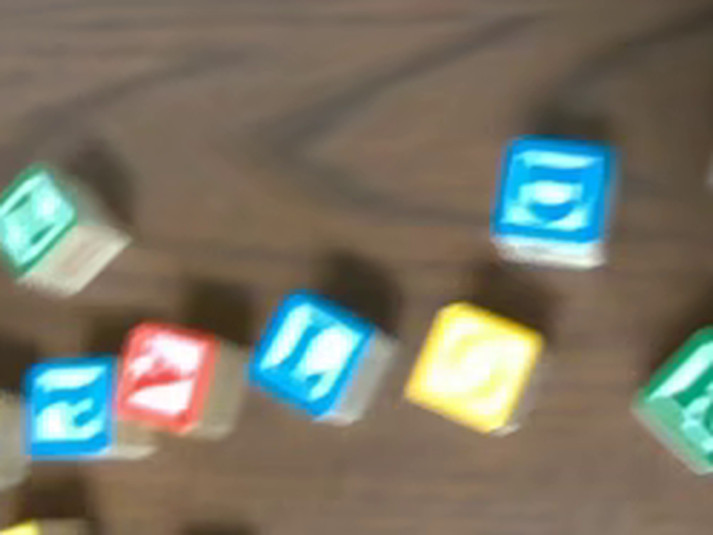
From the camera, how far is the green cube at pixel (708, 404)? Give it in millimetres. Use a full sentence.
The camera sees the green cube at pixel (708, 404) at a depth of 256 millimetres.
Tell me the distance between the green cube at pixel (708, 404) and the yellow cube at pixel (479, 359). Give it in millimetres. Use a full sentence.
Going straight from the green cube at pixel (708, 404) to the yellow cube at pixel (479, 359) covers 65 millimetres.
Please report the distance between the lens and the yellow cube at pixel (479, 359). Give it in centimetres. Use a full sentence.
The yellow cube at pixel (479, 359) appears at a camera distance of 27.1 centimetres.
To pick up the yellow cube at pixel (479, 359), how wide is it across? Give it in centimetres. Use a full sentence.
The yellow cube at pixel (479, 359) measures 3.2 centimetres across.
